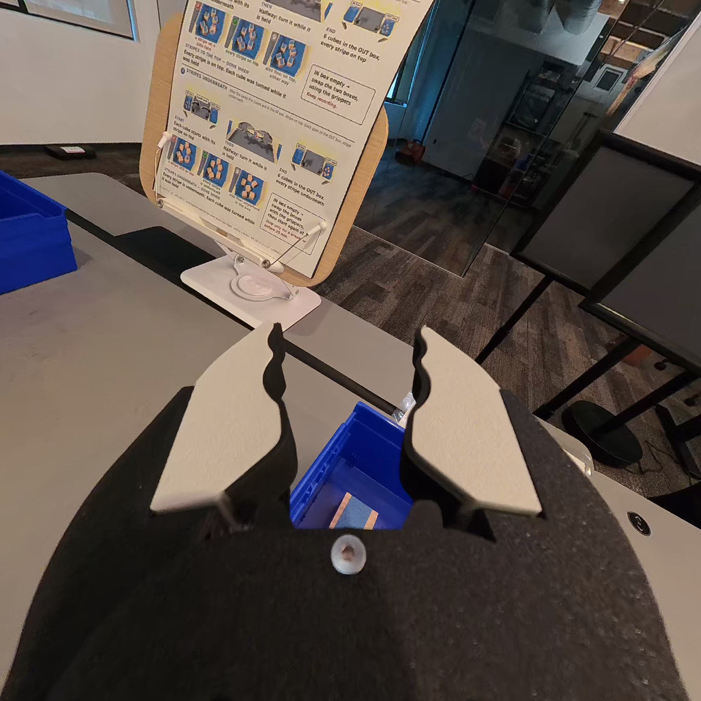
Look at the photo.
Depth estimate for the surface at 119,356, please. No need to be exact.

0.39m.

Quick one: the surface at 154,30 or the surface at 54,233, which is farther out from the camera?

The surface at 154,30.

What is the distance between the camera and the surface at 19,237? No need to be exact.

0.38m.

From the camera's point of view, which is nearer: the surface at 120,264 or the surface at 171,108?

The surface at 171,108.

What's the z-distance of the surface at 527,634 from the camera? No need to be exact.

0.04m.

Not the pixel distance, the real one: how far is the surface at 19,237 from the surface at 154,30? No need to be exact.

3.44m.

